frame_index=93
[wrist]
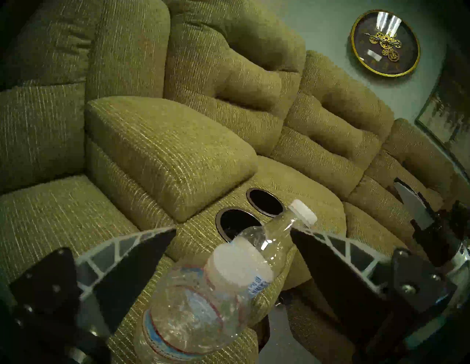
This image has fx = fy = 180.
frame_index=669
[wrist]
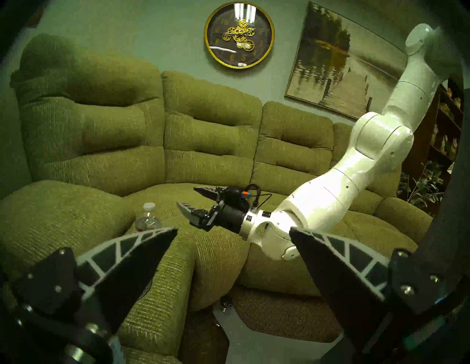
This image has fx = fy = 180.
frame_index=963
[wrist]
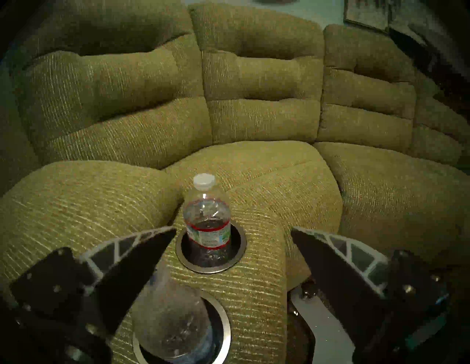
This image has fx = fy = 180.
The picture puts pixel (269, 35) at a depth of 76.1 centimetres.
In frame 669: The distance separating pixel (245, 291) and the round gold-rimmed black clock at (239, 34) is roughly 190.7 centimetres.
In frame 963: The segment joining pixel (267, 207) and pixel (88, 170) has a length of 38.1 centimetres.
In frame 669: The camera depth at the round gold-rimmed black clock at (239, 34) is 136.6 centimetres.
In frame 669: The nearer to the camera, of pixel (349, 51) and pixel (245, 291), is pixel (245, 291).
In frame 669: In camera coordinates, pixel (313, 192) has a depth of 39.2 centimetres.
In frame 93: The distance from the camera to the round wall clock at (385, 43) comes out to 103.2 centimetres.
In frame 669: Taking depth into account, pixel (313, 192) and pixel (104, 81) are 86.8 centimetres apart.
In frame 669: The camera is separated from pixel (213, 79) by 153.6 centimetres.
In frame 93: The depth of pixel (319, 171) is 103.0 centimetres.
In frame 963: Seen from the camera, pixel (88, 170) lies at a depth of 27.9 centimetres.
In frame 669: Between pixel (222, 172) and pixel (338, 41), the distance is 159.4 centimetres.
